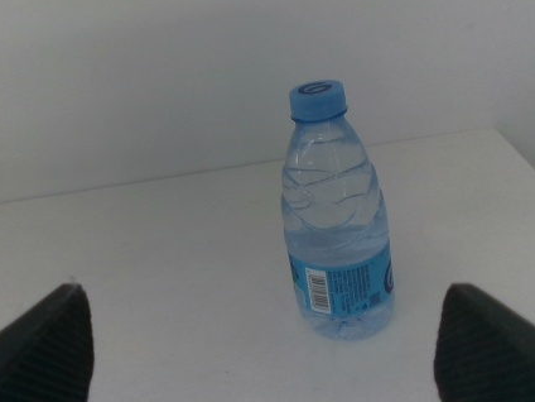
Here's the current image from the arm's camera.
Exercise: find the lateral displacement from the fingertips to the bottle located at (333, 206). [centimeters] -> Looks like 5.0 cm to the right.
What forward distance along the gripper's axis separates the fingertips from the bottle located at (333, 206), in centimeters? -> 20.3 cm from the fingertips.
